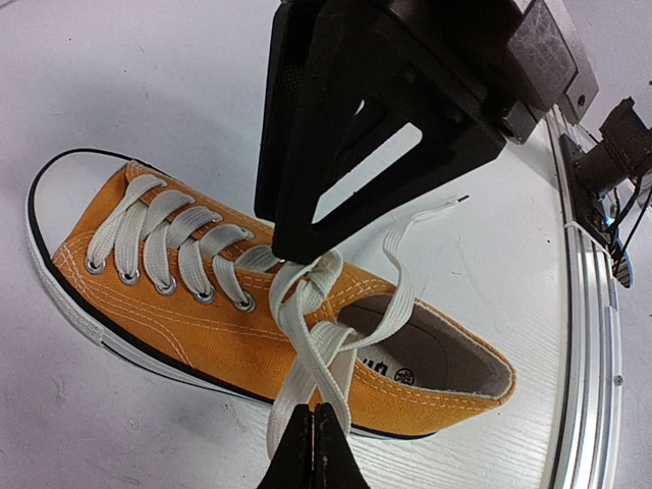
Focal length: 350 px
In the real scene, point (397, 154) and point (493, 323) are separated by 6.2 inches, point to point.
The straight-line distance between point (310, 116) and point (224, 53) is 10.0 inches.
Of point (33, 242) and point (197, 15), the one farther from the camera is point (197, 15).
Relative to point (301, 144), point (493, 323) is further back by 5.7 inches.
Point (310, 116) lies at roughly 3.2 inches from the camera.
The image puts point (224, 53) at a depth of 10.9 inches.
